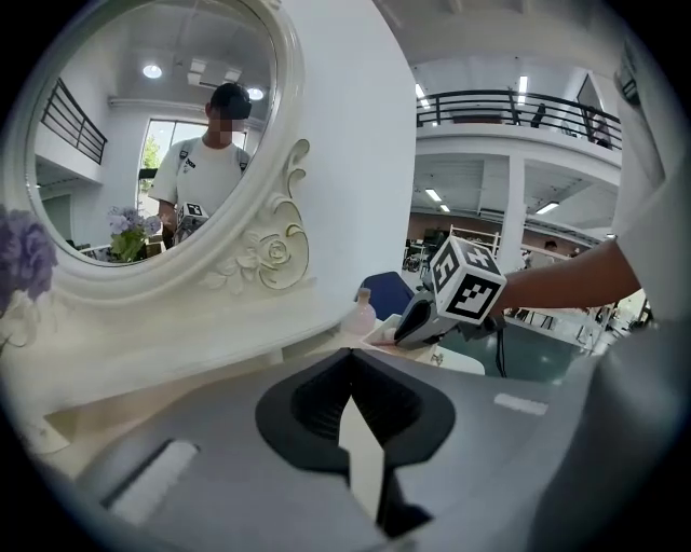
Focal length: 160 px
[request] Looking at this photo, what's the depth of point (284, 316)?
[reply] 26.2cm
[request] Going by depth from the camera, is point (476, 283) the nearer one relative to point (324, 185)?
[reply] Yes
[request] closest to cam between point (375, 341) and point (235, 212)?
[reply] Point (235, 212)
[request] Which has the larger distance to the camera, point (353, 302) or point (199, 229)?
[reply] Point (353, 302)
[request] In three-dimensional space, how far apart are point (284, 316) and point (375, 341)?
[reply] 17.9cm
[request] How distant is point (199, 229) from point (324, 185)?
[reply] 27.3cm
